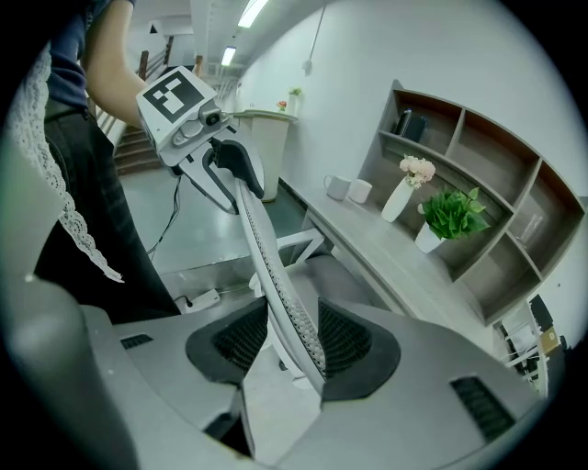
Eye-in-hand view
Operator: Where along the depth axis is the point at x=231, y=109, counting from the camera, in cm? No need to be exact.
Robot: 309 centimeters or so.
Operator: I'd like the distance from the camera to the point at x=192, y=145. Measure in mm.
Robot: 130 millimeters from the camera.
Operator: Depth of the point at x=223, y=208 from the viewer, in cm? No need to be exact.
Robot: It's about 16 centimeters away.
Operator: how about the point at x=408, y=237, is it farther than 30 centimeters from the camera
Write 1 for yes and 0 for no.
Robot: 1
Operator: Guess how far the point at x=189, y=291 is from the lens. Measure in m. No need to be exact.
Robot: That's 0.71 meters.
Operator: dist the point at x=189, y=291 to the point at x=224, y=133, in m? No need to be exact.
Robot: Looks like 0.93 meters.
